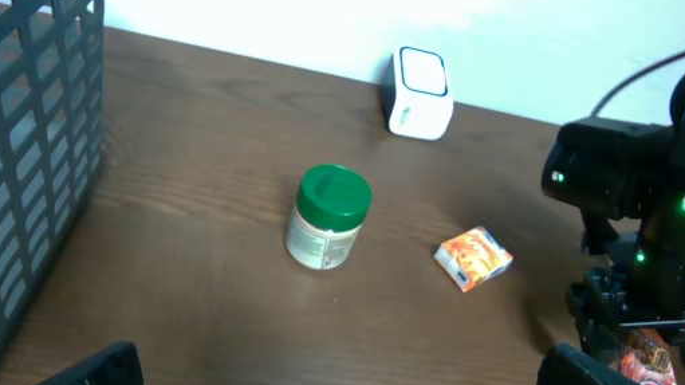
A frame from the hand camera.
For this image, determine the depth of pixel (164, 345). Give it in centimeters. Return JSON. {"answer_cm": 33.1}
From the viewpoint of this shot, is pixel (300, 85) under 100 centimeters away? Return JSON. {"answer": true}
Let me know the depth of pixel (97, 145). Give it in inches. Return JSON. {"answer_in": 14.5}
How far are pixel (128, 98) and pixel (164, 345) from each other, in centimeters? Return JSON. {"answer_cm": 32.5}
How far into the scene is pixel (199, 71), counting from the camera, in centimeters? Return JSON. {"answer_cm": 60.6}
